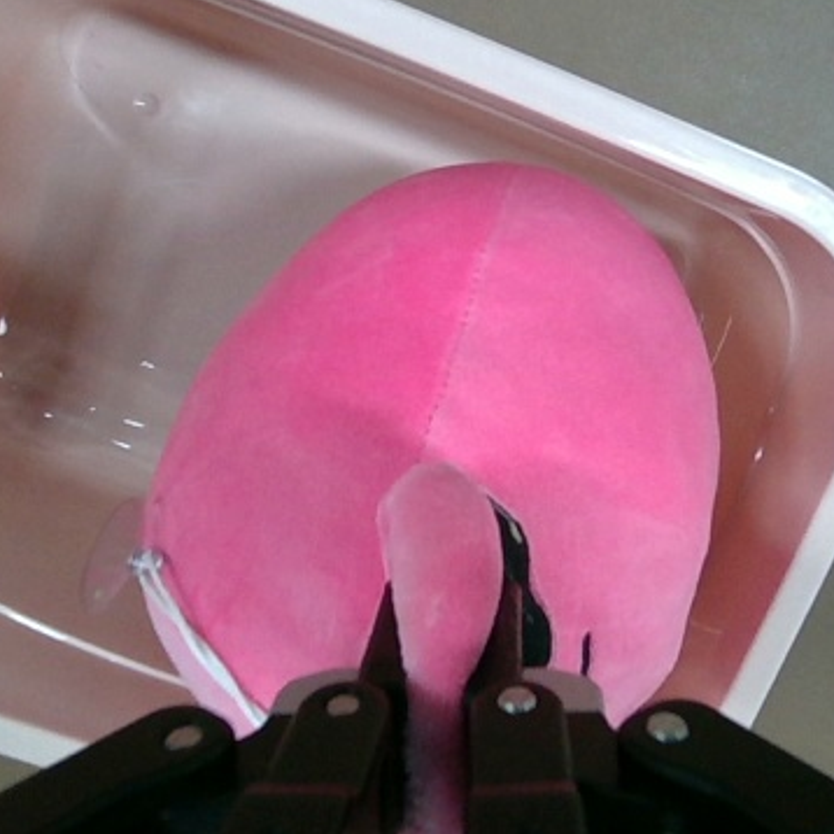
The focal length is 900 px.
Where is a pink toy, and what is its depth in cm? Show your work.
Location: (483, 338)
Opposite edges: (236, 323), (677, 654)
Span in pixels = √((677 - 236)² + (654 - 323)²) = 551 px
True span ≈ 12.9 cm
Distance from the camera = focal length × true span / span in pixels = 900 × 12.9 / 551 = 21.1 cm
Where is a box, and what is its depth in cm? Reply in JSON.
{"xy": [64, 112], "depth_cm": 35.7}
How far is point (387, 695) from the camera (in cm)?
12.4
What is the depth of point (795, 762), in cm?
10.3
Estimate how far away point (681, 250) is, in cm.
36.8
